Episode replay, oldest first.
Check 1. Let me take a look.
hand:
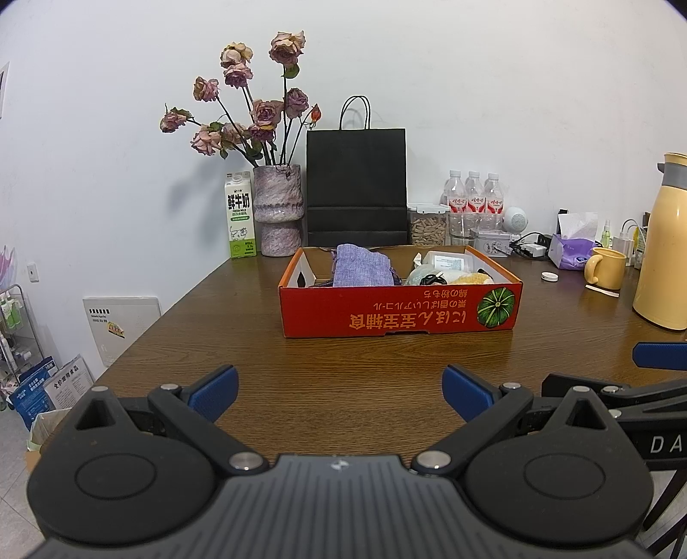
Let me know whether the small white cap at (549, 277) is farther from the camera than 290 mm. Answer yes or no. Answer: yes
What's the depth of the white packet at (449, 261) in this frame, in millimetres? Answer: 548
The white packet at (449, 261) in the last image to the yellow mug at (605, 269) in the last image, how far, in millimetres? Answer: 403
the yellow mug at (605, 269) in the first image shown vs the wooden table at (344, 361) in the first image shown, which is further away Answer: yellow mug
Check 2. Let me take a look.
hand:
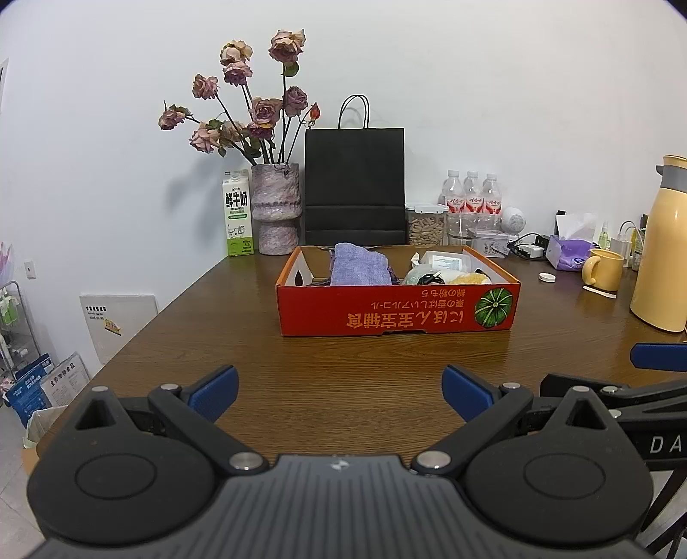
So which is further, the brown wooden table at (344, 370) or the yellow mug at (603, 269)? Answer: yellow mug
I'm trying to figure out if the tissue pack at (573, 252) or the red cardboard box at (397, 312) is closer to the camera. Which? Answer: red cardboard box
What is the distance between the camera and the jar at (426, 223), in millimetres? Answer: 807
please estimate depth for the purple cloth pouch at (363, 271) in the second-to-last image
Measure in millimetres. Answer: 475
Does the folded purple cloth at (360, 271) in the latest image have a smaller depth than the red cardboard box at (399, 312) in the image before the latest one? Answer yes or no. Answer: no
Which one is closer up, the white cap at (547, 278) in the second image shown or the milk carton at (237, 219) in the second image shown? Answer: white cap
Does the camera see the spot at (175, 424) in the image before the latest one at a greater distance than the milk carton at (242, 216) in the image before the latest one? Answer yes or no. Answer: no
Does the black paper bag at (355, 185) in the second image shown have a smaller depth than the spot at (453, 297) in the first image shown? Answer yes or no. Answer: no
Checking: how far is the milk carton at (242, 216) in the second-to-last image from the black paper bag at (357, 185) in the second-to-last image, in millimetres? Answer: 317
